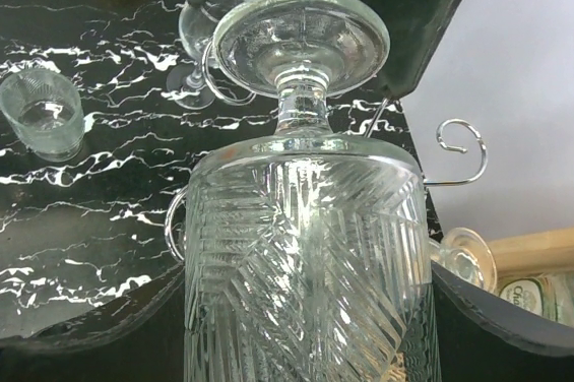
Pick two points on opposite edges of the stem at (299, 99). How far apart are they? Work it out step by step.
True span ≈ 1.4 cm
Opposite edges: (278, 99), (325, 99)
Apparent span = 325 − 278 = 47 px
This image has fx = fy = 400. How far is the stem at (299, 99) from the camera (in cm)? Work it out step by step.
Distance = focal length × true span / apparent span = 400 × 1.4 / 47 = 11.9 cm
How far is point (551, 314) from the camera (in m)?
0.378
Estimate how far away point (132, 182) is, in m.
0.517
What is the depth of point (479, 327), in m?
0.077
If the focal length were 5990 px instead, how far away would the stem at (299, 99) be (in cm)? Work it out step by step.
Distance = focal length × true span / apparent span = 5990 × 1.4 / 47 = 178.4 cm
